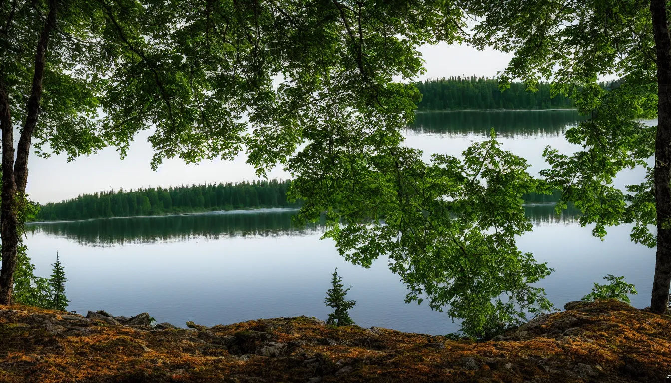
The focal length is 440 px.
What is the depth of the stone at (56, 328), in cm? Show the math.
Endpoints: (43, 322), (65, 330)
Actual span ≈ 38.3 cm
Span in pixels = √((65 - 43)² + (330 - 322)²) = 23 px
Distance = focal length × actual span / span in pixels = 440 × 38.3 / 23 = 732.7 cm
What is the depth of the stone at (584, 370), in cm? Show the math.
Endpoints: (574, 371), (597, 371)
Actual span ≈ 26.2 cm
Span in pixels = 597 - 574 = 23 px
Distance = focal length × actual span / span in pixels = 440 × 26.2 / 23 = 501.2 cm
